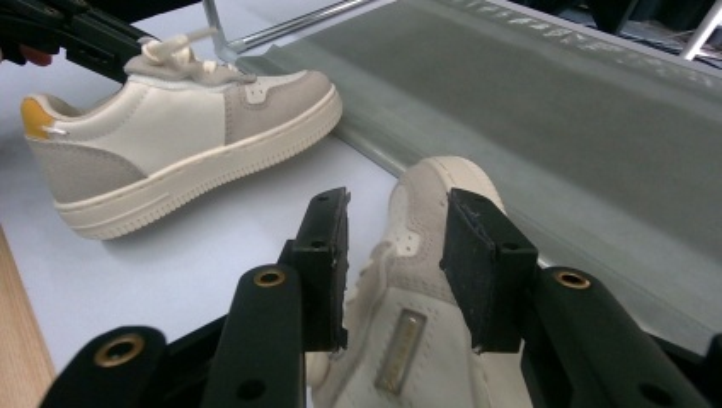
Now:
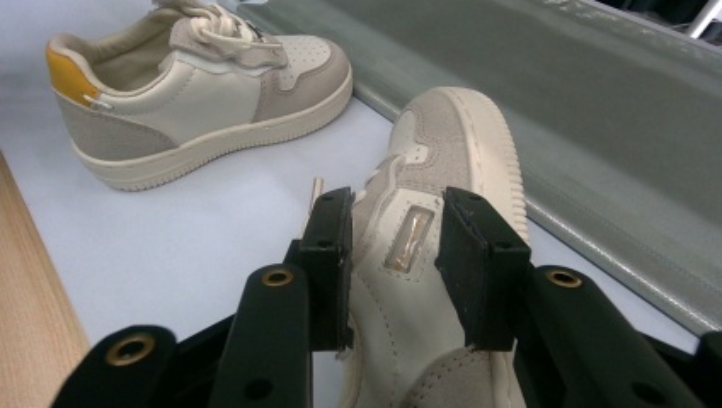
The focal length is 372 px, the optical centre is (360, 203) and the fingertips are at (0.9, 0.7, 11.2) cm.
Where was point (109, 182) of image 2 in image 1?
[84, 231]
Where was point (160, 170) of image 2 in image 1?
[133, 208]
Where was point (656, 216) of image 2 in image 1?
[682, 272]
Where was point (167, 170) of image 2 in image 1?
[141, 208]
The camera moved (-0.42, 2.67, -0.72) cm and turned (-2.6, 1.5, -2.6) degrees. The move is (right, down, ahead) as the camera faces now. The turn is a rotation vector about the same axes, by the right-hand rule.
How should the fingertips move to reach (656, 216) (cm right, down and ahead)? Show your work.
Same point in image 1: (682, 272)
Lens distortion: small
With the camera's turn undone = (682, 272) rotated by (2.6, -1.5, 2.6) degrees = (660, 267)
Disparity in y = 267 - 216 = 51 px
Pixels from centre = 267 - 203 = 64 px
Depth = (focal length * move down - pixels from centre * move ahead) / disparity = (372 * 2.67 - 64 * (-0.72)) / 51 = (993.24 - (-46.08)) / 51 = 1039.32 / 51 = 20.4 cm
Right of the camera: about 16.4 cm
Down from the camera: about 0.7 cm
Offset = (right, down, depth) - fingertips = (16.4, 0.7, 20.4) - (0.9, 0.7, 11.2) = (15.5, 0.0, 9.2) cm
Between the fingers? no
